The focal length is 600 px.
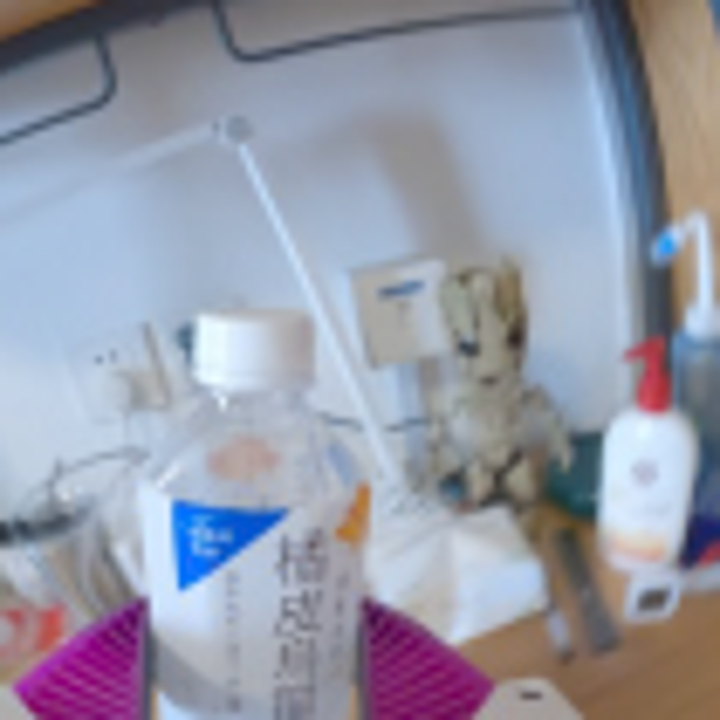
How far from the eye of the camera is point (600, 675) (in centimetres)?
35.1

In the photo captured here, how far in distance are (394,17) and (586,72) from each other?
20.9 cm

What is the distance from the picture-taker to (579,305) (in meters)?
0.608

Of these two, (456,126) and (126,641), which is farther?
(456,126)

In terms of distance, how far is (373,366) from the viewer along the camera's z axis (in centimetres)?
53.3

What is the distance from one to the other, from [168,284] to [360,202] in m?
0.190

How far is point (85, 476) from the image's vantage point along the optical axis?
1.828 feet

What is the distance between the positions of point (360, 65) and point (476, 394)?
304 mm

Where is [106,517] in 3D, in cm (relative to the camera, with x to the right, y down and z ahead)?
(-21.6, 13.9, 47.5)

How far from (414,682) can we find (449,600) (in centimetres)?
34.1

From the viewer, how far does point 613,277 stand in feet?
1.995

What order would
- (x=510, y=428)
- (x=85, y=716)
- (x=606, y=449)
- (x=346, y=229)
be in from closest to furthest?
1. (x=85, y=716)
2. (x=606, y=449)
3. (x=510, y=428)
4. (x=346, y=229)

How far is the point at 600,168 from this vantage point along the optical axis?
56.7cm

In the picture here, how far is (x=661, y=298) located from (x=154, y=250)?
51.2 centimetres

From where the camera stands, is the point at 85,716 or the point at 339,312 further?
the point at 339,312

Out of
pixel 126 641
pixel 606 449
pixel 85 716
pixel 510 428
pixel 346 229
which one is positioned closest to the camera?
pixel 85 716

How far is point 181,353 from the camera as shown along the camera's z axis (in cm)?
53.7

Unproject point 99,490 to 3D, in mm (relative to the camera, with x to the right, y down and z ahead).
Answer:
(-264, 136, 566)

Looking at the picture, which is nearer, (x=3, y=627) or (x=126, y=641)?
(x=126, y=641)

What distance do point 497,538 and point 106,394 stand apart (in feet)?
1.224

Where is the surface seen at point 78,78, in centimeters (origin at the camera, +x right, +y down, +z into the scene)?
(-23.9, -25.4, 44.8)

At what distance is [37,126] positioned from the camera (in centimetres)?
44.1

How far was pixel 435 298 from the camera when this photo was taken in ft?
1.692
